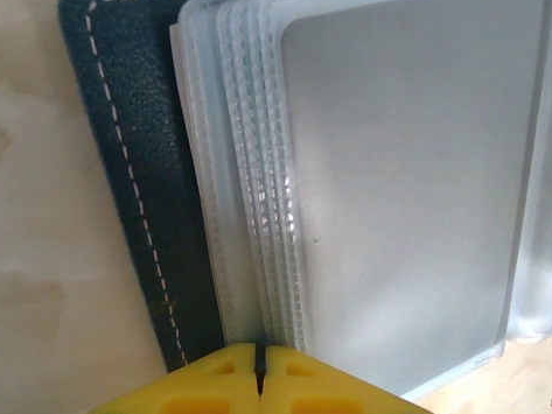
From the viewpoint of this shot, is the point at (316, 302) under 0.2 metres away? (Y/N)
Y.
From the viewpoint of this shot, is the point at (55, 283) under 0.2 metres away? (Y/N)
Y.
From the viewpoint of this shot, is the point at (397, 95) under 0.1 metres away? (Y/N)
Y.
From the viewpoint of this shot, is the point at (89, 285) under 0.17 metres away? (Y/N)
Y.
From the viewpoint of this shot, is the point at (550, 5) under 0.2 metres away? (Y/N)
Y.
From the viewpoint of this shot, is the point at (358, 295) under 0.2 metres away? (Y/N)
Y.
